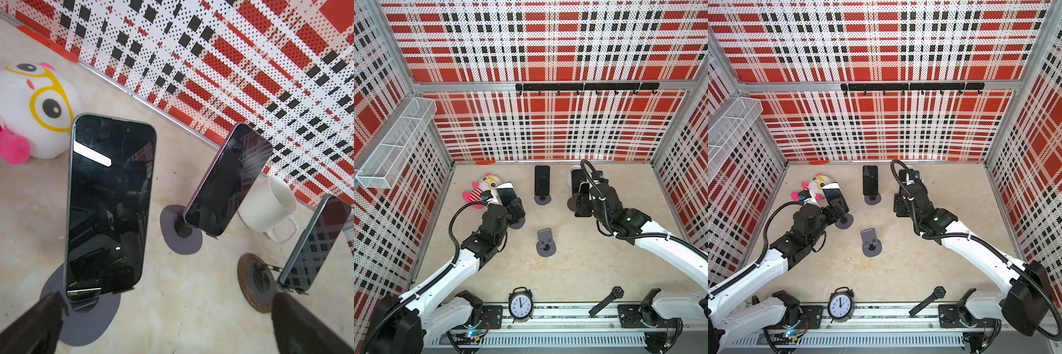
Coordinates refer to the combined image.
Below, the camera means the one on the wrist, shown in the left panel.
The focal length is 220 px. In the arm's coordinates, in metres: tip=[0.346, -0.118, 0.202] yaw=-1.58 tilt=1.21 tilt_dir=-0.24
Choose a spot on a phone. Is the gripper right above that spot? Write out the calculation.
Phone: pixel (109, 206)
Where the gripper would land: (65, 347)
Gap right in the picture ≈ -0.012 m (as if seen from straight overhead; perspective puts the point's pixel right of the landing spot)
Gap up in the picture ≈ 0.083 m
Picture right, in the arm's axes = (cos(yaw), sin(yaw)) = (cos(-1.58), sin(-1.58)) = (-0.009, -1.000)
Picture up, in the arm's axes = (-sin(yaw), cos(yaw)) = (1.000, -0.009)
Move = gap right · picture right + gap up · picture up = -0.012 · (-0.009, -1.000) + 0.083 · (1.000, -0.009) = (0.083, 0.011) m
New position = tip + move = (0.346, -0.118) + (0.083, 0.011) = (0.429, -0.107) m
Length of the move = √(0.083² + 0.011²) = 0.084 m
Lined up (within 0.02 m)? 0.084 ≥ 0.02, so no
